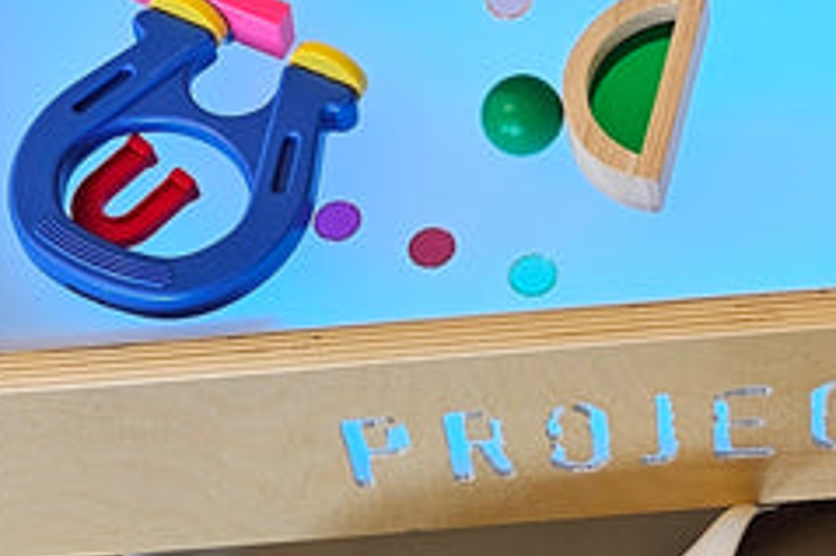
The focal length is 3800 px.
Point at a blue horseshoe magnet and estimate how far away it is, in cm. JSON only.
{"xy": [169, 106], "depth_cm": 149.9}
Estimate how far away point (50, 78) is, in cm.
152.2
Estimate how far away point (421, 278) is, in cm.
146.9
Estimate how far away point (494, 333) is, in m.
1.441
